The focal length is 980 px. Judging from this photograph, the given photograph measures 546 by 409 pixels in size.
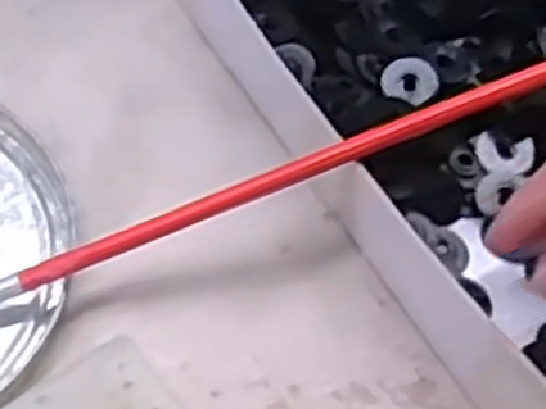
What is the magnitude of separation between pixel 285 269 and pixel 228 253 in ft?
0.059

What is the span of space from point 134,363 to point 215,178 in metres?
0.082

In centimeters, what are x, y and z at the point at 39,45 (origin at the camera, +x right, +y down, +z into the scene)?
(-8.3, -5.7, 33.7)

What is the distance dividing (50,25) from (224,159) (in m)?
0.087

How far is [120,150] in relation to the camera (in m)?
0.316

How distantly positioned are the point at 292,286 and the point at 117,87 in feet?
0.305

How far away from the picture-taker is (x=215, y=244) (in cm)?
30.2

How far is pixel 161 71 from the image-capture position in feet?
1.100

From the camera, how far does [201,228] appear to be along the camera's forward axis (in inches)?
11.95

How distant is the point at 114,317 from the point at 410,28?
139mm

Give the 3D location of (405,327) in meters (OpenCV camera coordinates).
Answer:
(0.036, 0.035, 0.292)

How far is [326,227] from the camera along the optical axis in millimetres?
307

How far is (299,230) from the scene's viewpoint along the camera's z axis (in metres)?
0.306

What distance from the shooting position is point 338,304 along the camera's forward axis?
11.60 inches

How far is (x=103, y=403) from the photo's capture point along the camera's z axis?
0.239 meters

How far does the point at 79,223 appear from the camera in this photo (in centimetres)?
29.6

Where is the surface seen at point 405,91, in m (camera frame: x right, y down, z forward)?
(0.041, -0.036, 0.321)

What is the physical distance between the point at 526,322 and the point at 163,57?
14.3cm
